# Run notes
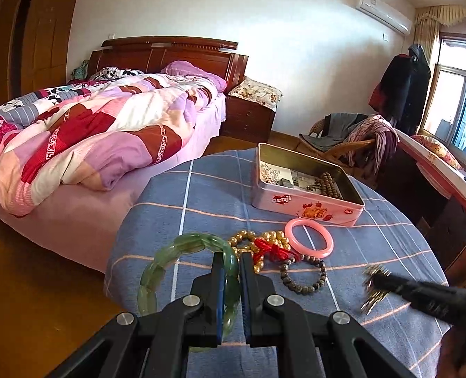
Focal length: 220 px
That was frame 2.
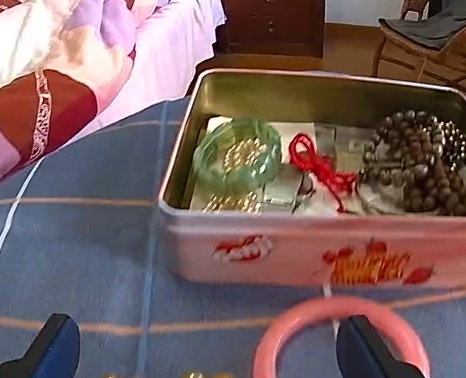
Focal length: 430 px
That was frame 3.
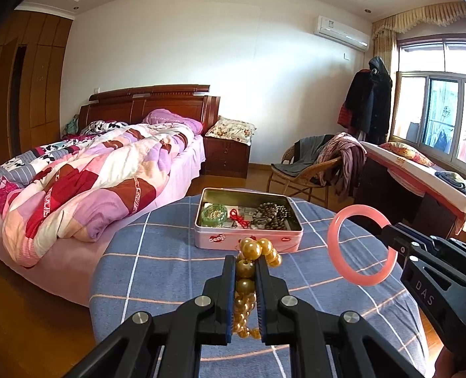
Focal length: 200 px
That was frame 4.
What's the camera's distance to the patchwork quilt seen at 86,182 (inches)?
Approx. 27.7 inches.
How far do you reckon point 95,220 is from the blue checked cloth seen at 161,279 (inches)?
Approx. 15.5 inches.
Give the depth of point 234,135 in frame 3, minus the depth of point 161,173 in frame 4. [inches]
-25.5 inches.
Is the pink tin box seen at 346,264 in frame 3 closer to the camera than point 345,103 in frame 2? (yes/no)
Yes.
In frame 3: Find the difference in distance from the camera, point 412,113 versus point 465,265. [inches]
Approx. 3.1 inches.
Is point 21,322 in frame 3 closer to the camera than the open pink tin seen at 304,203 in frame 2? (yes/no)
Yes.
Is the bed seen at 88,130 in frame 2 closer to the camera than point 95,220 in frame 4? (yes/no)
No.
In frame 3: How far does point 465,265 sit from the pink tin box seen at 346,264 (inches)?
Approx. 2.5 inches.
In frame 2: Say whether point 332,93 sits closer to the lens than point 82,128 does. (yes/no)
No.
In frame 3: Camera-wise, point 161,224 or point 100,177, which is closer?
Point 161,224.
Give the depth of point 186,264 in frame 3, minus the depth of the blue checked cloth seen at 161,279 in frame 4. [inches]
-2.5 inches.
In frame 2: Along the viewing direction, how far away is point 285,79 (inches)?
Approx. 88.0 inches.
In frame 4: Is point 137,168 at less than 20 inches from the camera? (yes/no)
No.
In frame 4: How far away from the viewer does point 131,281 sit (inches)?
Approx. 9.8 inches.
